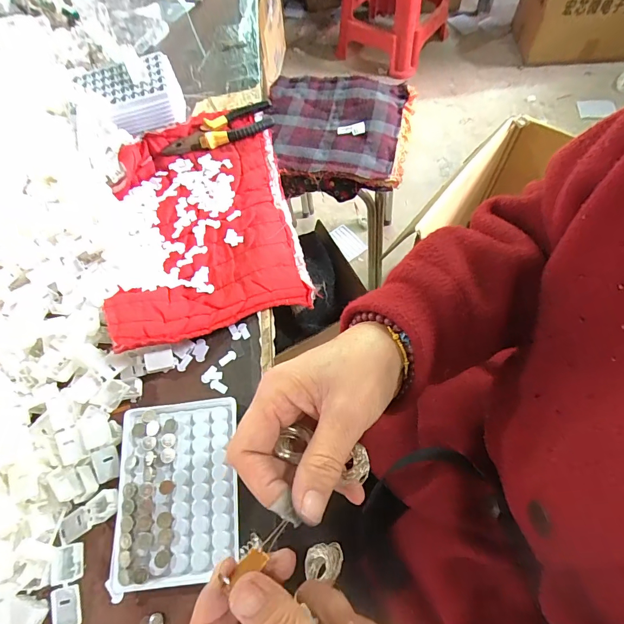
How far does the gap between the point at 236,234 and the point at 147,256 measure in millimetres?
99

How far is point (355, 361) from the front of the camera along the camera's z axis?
212mm

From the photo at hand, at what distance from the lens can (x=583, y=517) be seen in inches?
7.31

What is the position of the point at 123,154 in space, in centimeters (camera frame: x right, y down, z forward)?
(-22.2, -18.5, 44.8)

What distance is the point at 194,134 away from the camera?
49.0 cm

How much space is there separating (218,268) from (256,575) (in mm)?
299

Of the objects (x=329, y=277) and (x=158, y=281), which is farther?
(x=329, y=277)

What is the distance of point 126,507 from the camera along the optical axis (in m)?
0.29

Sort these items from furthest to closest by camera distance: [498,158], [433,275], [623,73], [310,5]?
1. [310,5]
2. [623,73]
3. [498,158]
4. [433,275]

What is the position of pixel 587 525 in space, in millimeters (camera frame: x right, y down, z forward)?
(133, 103, 183)

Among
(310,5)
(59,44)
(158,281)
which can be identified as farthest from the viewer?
(310,5)

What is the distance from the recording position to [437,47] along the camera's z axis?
1.69 m

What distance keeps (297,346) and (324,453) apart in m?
0.62

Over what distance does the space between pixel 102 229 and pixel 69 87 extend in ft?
0.69

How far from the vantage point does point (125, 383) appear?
351mm

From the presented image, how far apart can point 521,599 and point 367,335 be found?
26.0 cm

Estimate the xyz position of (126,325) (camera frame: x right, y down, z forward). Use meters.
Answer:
(-0.169, 0.012, 0.348)

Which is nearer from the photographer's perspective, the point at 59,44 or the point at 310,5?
the point at 59,44

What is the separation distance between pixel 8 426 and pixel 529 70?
2034mm

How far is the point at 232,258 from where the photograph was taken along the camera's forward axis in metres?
0.41

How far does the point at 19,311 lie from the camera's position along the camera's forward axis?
1.269ft

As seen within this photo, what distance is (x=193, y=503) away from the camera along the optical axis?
0.30 meters
